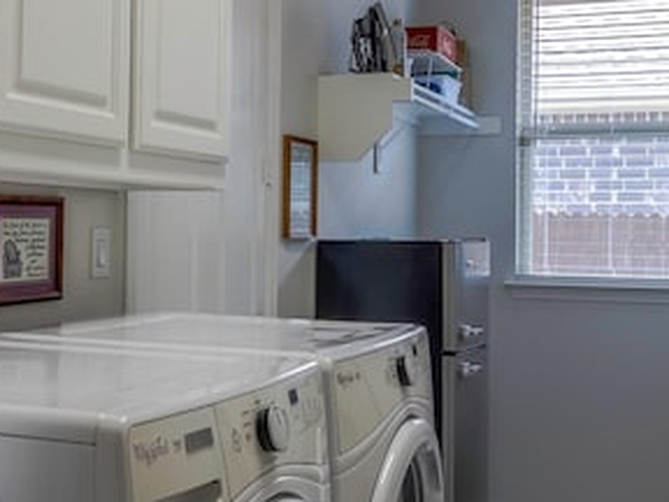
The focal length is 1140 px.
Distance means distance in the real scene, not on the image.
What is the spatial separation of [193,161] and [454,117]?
2312 mm

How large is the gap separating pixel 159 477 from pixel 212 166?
1.20 m

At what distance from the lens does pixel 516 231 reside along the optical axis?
4.85m

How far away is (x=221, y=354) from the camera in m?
1.85

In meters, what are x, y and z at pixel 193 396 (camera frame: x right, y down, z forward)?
(-0.17, 0.17, 1.37)

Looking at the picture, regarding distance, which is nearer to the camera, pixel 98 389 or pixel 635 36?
pixel 98 389

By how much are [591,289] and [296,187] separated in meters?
1.75

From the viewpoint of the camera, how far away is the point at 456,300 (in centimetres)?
357

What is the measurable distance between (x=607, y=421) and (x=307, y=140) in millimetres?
1948

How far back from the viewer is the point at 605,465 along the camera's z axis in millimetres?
4741

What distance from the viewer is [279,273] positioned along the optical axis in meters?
3.40

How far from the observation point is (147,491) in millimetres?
1197

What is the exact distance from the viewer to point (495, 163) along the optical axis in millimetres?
4874

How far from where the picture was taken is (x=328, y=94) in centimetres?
368

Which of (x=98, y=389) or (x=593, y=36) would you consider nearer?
(x=98, y=389)

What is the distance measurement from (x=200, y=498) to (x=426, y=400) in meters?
1.11

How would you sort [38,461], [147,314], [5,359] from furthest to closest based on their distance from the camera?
[147,314] → [5,359] → [38,461]

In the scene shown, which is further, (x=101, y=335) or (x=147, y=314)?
(x=147, y=314)

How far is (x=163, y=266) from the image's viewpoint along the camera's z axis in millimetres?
2753

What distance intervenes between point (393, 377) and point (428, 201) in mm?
2862

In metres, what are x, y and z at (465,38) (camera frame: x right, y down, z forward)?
(0.56, -0.91, 4.91)

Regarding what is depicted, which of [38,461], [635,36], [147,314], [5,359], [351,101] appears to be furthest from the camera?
[635,36]

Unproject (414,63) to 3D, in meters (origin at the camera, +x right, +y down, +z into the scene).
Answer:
(0.29, -0.68, 4.17)
